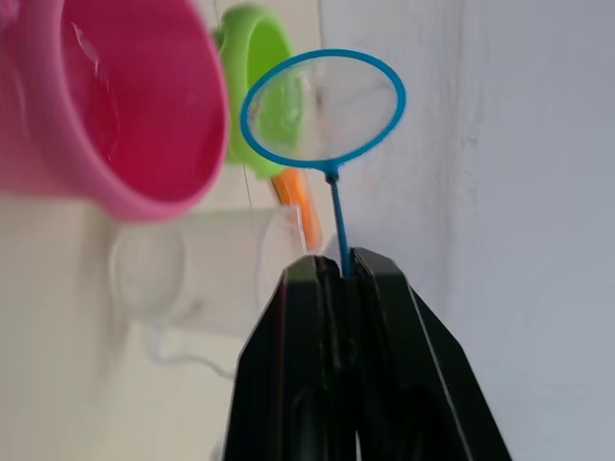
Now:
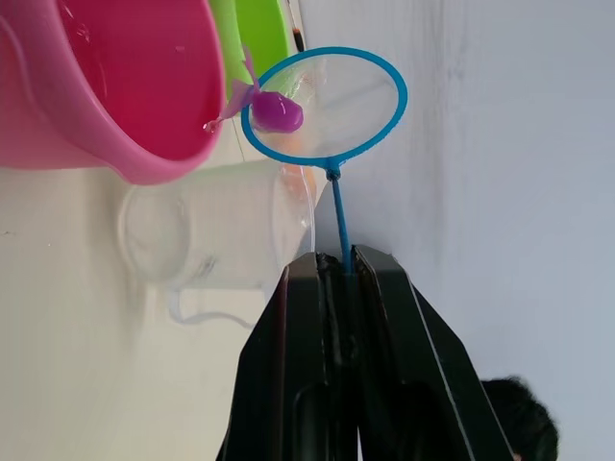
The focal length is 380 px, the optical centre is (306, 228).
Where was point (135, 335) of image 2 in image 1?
[111, 373]
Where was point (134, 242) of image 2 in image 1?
[124, 278]
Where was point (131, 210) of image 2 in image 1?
[126, 247]
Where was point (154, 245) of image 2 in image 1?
[144, 283]
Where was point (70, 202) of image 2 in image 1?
[66, 234]
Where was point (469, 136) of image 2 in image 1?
[482, 201]
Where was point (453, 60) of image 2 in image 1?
[466, 126]
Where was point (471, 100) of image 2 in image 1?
[484, 166]
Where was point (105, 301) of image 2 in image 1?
[86, 334]
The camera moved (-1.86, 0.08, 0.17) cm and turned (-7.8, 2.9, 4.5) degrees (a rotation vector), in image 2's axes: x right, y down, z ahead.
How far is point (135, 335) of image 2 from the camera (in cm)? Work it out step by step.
Match in image 1: (111, 373)
Lens distortion: small
Corrected for the turn = (111, 373) rotated by (7.8, -2.9, -4.5) degrees = (105, 334)
Disparity in x = 105 − 135 = -30 px
Pixels from centre = 105 − 306 = -201 px
Depth = (focal length × move right − pixels from centre × move ahead) ÷ disparity = (380 × (-1.86) − (-201) × 0.17) ÷ (-30) = (-706.8 − (-34.17)) ÷ (-30) = -672.63 ÷ (-30) = 22.4 cm
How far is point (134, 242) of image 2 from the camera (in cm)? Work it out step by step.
Match in image 1: (124, 278)
Lens distortion: small
Corrected for the turn = (124, 278) rotated by (7.8, -2.9, -4.5) degrees = (105, 242)
Disparity in x = 105 − 134 = -29 px
Pixels from centre = 105 − 306 = -201 px
Depth = (focal length × move right − pixels from centre × move ahead) ÷ disparity = (380 × (-1.86) − (-201) × 0.17) ÷ (-29) = (-706.8 − (-34.17)) ÷ (-29) = -672.63 ÷ (-29) = 23.2 cm
